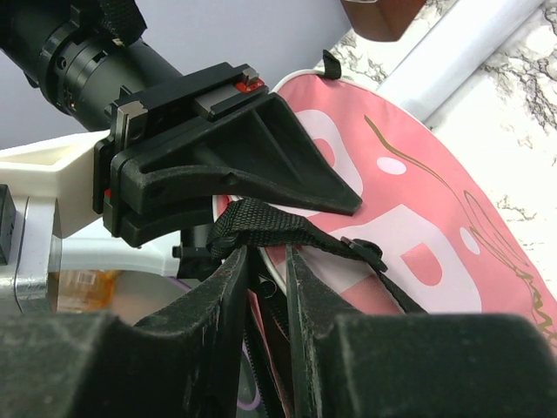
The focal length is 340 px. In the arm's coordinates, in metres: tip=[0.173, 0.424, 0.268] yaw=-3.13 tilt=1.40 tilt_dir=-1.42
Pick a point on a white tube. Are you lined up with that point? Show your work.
White tube: pixel (476, 26)
Going straight down, the gripper lands at: (266, 255)
Error right in the image: about 0.113 m
Error up in the image: about 0.271 m
Image right, in the arm's axes = (cos(yaw), sin(yaw)) = (cos(-3.13), sin(-3.13)) = (-1.000, -0.012)
Image up, in the arm's axes = (-sin(yaw), cos(yaw)) = (0.012, -1.000)
Move = error right * image right + error up * image up = 0.113 * (-1.000, -0.012) + 0.271 * (0.012, -1.000) = (-0.110, -0.272) m
Target = tip + move = (0.173, 0.424) + (-0.110, -0.272) = (0.063, 0.152) m
Distance to move = sqrt((-0.110)^2 + (-0.272)^2) = 0.293 m
Lined up (within 0.02 m)? 0.293 >= 0.02, so no
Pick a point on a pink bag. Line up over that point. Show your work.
Pink bag: pixel (451, 252)
Going straight down, the gripper lands at: (266, 255)
Error right in the image: about 0.054 m
Error up in the image: about 0.016 m
Image right, in the arm's axes = (cos(yaw), sin(yaw)) = (cos(-3.13), sin(-3.13)) = (-1.000, -0.012)
Image up, in the arm's axes = (-sin(yaw), cos(yaw)) = (0.012, -1.000)
Move = error right * image right + error up * image up = 0.054 * (-1.000, -0.012) + 0.016 * (0.012, -1.000) = (-0.054, -0.017) m
Target = tip + move = (0.173, 0.424) + (-0.054, -0.017) = (0.119, 0.407) m
Distance to move = sqrt((-0.054)^2 + (-0.017)^2) = 0.057 m
Lined up already (within 0.02 m)? 0.057 >= 0.02, so no
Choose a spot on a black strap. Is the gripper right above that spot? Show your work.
Black strap: pixel (333, 70)
Going straight down, the gripper lands at: (266, 255)
Error right in the image: about 0.018 m
Error up in the image: about 0.148 m
Image right, in the arm's axes = (cos(yaw), sin(yaw)) = (cos(-3.13), sin(-3.13)) = (-1.000, -0.012)
Image up, in the arm's axes = (-sin(yaw), cos(yaw)) = (0.012, -1.000)
Move = error right * image right + error up * image up = 0.018 * (-1.000, -0.012) + 0.148 * (0.012, -1.000) = (-0.016, -0.148) m
Target = tip + move = (0.173, 0.424) + (-0.016, -0.148) = (0.157, 0.276) m
Distance to move = sqrt((-0.016)^2 + (-0.148)^2) = 0.149 m
Lined up (within 0.02 m)? 0.149 >= 0.02, so no
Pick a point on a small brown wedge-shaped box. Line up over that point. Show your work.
Small brown wedge-shaped box: pixel (381, 21)
Going straight down, the gripper lands at: (266, 255)
Error right in the image: about 0.022 m
Error up in the image: about 0.378 m
Image right, in the arm's axes = (cos(yaw), sin(yaw)) = (cos(-3.13), sin(-3.13)) = (-1.000, -0.012)
Image up, in the arm's axes = (-sin(yaw), cos(yaw)) = (0.012, -1.000)
Move = error right * image right + error up * image up = 0.022 * (-1.000, -0.012) + 0.378 * (0.012, -1.000) = (-0.017, -0.378) m
Target = tip + move = (0.173, 0.424) + (-0.017, -0.378) = (0.156, 0.046) m
Distance to move = sqrt((-0.017)^2 + (-0.378)^2) = 0.378 m
Lined up already (within 0.02 m)? 0.378 >= 0.02, so no
